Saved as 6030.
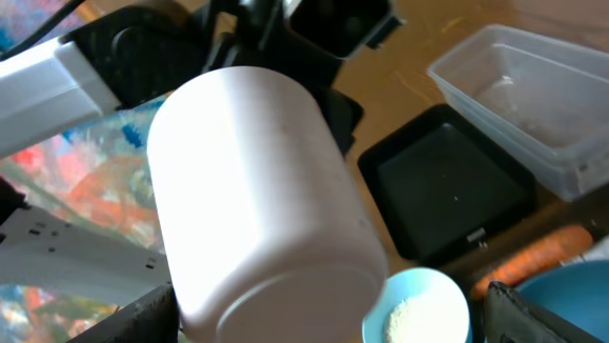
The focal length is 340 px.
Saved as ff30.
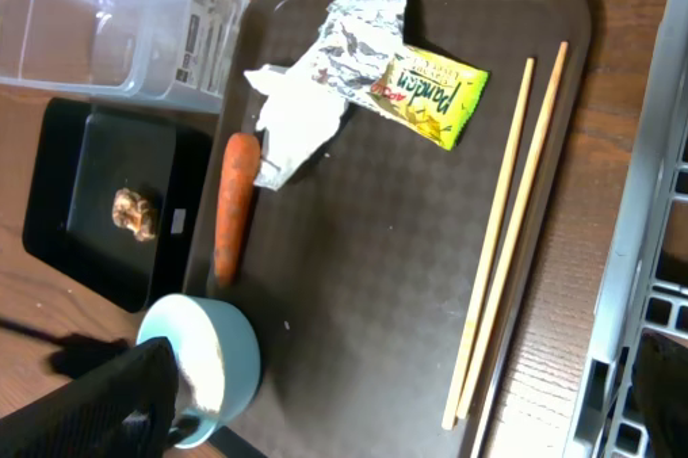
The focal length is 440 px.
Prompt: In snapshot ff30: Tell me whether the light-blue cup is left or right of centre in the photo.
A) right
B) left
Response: B)

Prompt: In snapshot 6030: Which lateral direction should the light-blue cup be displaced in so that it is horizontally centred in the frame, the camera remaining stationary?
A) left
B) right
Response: A)

